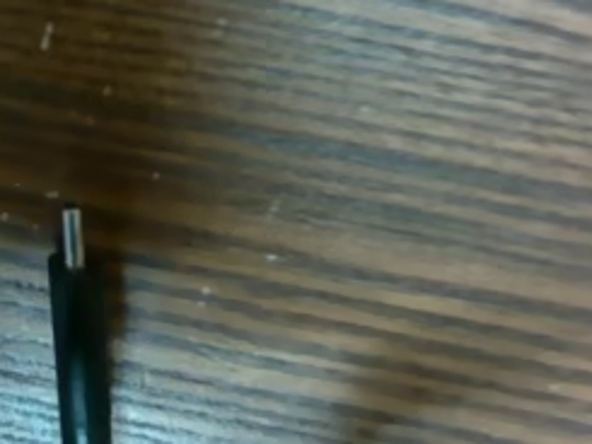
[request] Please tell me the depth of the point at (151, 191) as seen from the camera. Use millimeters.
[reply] 100 millimeters.
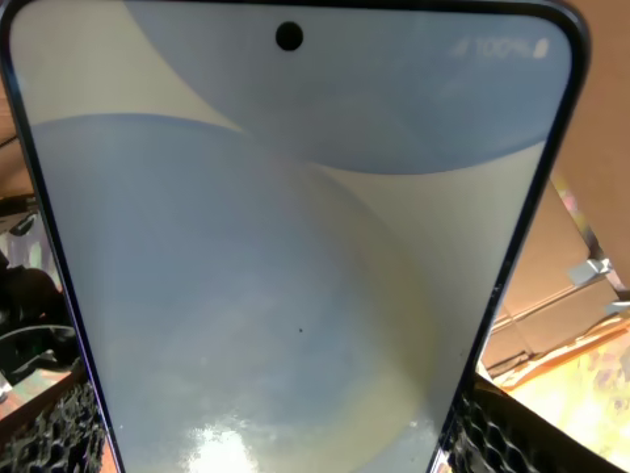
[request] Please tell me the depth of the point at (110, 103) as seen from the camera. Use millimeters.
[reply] 57 millimeters.
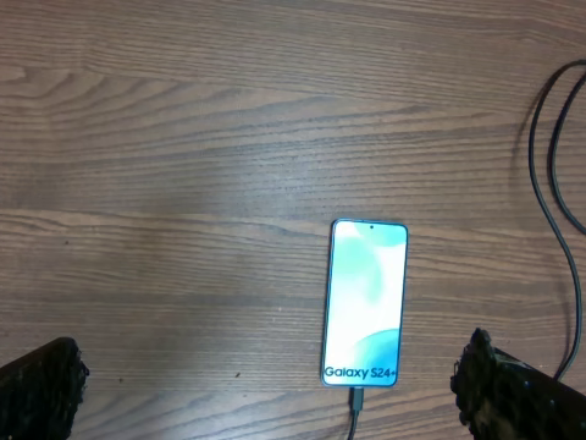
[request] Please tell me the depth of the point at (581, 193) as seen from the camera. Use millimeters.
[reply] 435 millimeters.
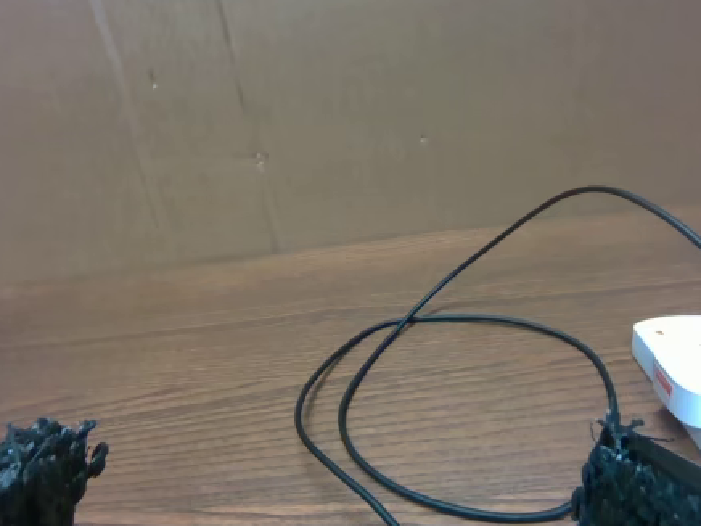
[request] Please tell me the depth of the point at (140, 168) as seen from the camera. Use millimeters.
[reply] 634 millimeters.
